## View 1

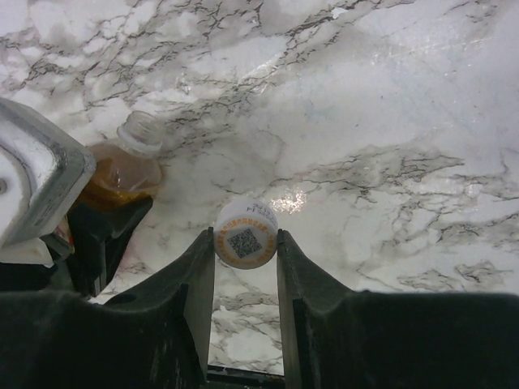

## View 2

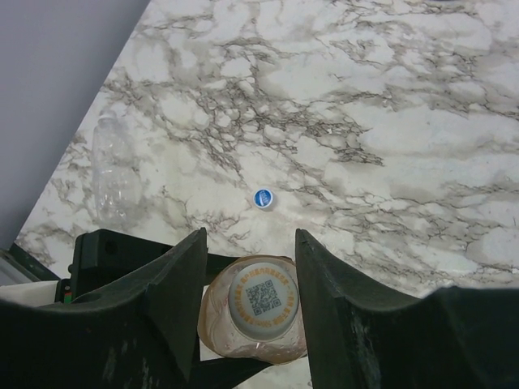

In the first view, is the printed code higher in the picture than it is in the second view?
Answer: yes
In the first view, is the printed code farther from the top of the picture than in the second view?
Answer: no
